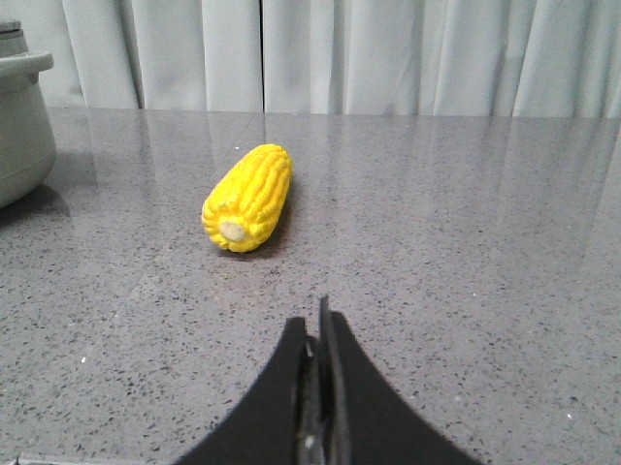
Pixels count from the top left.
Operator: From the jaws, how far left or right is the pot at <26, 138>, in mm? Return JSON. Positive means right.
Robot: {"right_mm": -224}
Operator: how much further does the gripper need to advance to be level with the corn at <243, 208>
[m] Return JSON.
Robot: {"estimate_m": 0.200}
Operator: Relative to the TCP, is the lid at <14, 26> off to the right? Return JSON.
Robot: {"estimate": false}
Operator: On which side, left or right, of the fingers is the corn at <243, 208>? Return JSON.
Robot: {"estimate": "left"}
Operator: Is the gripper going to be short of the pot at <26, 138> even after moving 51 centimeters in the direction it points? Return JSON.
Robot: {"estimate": false}
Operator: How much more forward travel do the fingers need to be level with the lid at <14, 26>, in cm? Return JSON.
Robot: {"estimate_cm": 30.7}
